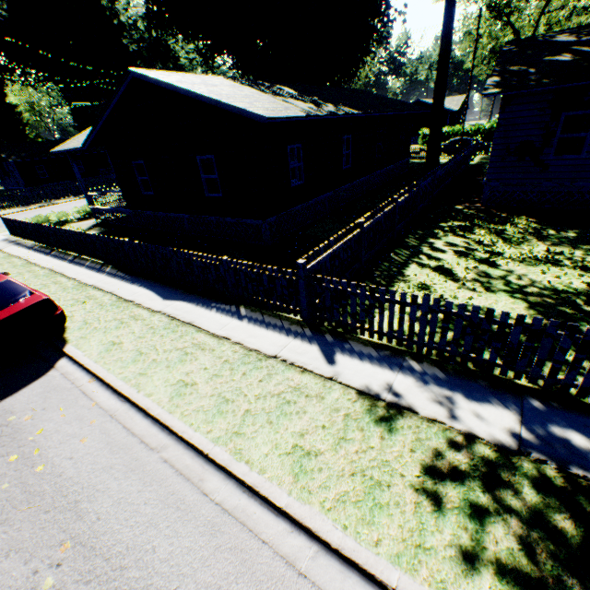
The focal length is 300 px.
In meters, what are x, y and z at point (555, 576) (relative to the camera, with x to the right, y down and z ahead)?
(2.45, 2.65, 2.78)

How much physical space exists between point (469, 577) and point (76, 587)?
405 cm

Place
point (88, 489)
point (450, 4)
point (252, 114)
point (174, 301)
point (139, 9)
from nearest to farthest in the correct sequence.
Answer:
point (88, 489), point (174, 301), point (252, 114), point (450, 4), point (139, 9)

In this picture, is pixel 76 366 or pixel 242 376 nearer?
pixel 242 376

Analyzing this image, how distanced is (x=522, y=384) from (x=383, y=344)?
227 centimetres

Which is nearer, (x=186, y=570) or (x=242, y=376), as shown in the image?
(x=186, y=570)

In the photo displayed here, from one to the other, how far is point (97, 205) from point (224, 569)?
21920 mm

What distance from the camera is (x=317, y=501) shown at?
139 inches

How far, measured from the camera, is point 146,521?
12.0 feet

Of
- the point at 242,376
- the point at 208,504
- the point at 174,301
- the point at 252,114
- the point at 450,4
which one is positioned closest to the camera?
the point at 208,504

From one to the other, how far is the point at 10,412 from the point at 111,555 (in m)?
3.91

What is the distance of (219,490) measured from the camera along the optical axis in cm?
388

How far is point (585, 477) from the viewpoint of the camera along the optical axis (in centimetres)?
349

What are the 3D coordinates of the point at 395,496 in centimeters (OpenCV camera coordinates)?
(119, 240, 351)

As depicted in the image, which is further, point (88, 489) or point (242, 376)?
point (242, 376)

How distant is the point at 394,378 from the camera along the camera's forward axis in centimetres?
512

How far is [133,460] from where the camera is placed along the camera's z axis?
14.4ft

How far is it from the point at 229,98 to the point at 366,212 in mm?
8182

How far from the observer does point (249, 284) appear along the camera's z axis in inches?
301

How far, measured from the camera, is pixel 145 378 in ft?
18.9

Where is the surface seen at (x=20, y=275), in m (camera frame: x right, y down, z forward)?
(-11.04, -0.80, 11.88)

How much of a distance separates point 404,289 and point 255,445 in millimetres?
5638

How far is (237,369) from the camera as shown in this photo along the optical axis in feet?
18.8
